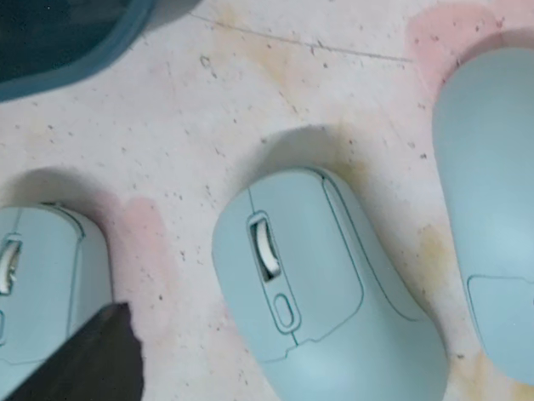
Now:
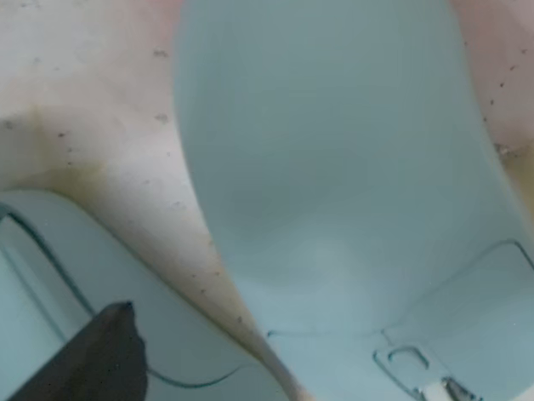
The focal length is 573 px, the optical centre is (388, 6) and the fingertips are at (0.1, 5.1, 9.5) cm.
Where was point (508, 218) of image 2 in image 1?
out of view
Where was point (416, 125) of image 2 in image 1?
out of view
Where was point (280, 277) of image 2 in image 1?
[488, 238]
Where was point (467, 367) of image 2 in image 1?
out of view
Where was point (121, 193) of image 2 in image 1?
[374, 186]
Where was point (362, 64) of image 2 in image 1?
out of view
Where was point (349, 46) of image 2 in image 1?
out of view
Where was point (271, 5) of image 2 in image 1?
[503, 91]
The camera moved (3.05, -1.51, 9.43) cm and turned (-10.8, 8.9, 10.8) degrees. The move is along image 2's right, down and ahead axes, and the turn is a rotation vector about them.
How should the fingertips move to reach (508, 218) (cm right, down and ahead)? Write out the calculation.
In image 1: out of view, so can't triangulate
Estimated depth: about 10.2 cm
Right of the camera: about 2.1 cm
Down from the camera: about 3.5 cm
From the fingertips = (right, down, depth) - fingertips = (2.1, 3.5, 10.2) - (0.1, 5.1, 9.5) = (2.0, -1.6, 0.7) cm
Between the fingers? maybe
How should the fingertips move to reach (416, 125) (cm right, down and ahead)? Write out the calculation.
In image 1: out of view, so can't triangulate
Estimated depth: about 9.8 cm
Right of the camera = (x - centre x) * depth / focal length = (416 - 388) * 9.8 / 573 = 0.5 cm
Down from the camera = (y - centre y) * depth / focal length = (125 - 6) * 9.8 / 573 = 2.0 cm
From the fingertips = (right, down, depth) - fingertips = (0.5, 2.0, 9.8) - (0.1, 5.1, 9.5) = (0.4, -3.1, 0.3) cm
Between the fingers? no
